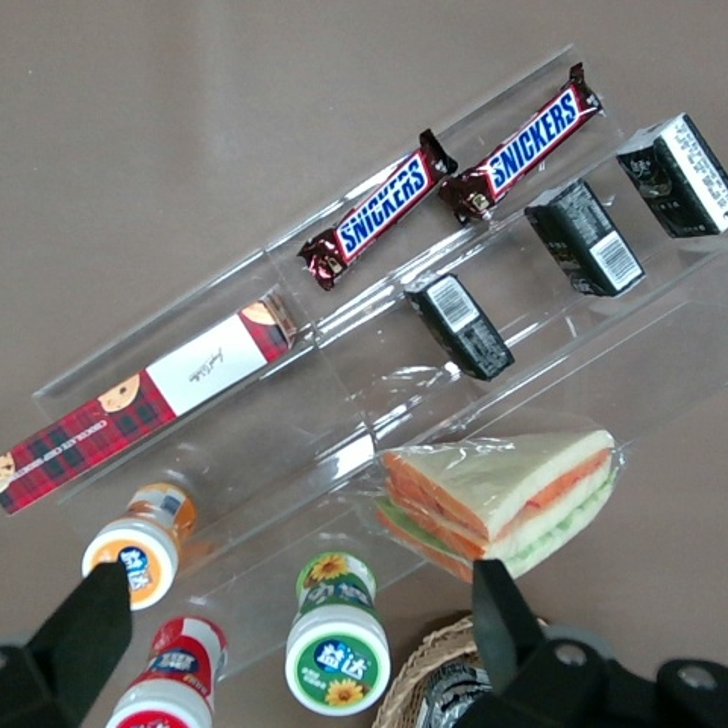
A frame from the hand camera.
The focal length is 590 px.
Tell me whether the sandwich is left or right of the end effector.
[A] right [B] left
A
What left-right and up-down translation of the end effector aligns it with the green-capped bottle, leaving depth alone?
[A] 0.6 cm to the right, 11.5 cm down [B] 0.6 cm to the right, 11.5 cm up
A
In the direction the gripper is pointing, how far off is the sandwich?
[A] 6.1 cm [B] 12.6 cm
B
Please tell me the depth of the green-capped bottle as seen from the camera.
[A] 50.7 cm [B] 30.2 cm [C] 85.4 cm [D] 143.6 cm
B
